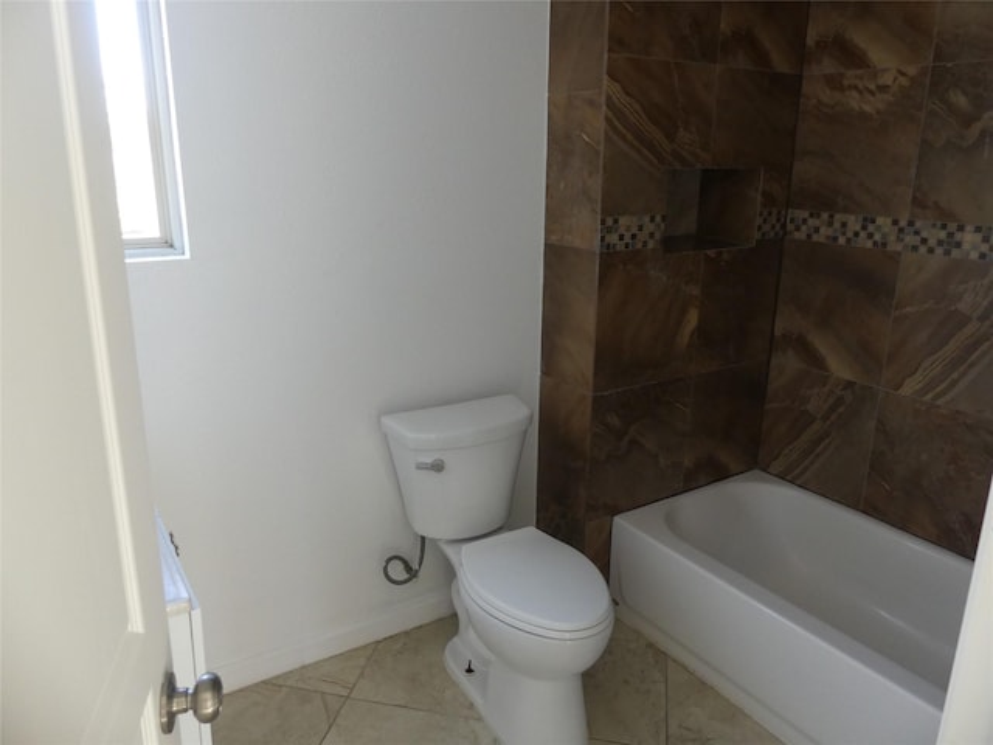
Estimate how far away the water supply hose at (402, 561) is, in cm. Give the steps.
Opposite edges: (382, 574), (426, 544)
Actual size ≈ 16.7 cm
Size in the image = sqrt((426 - 382)^2 + (574 - 544)^2) = 53 px
Focal length ≈ 780 px
Depth = focal length * actual size / size in the image = 780 * 16.7 / 53 = 245.8 cm
